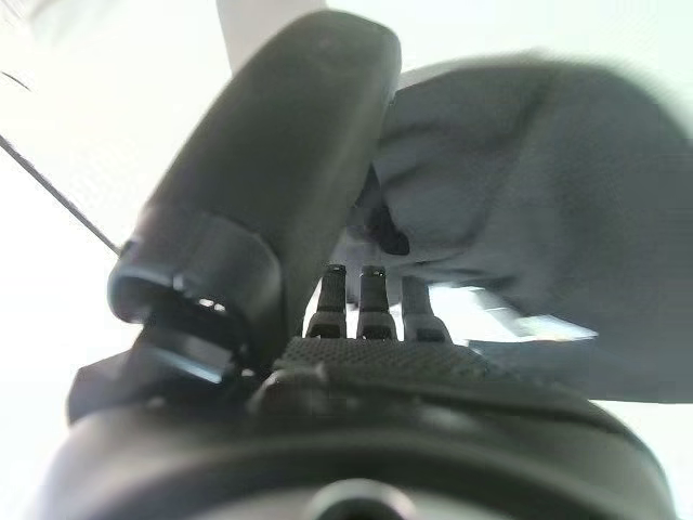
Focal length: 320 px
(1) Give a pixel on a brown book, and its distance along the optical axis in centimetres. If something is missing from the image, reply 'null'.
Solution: null
(2) is the dark cloth at pixel x=520, y=161 more distant from the lens than pixel x=587, y=290
(yes/no)
If something is missing from the image, reply 'null'.
Solution: No
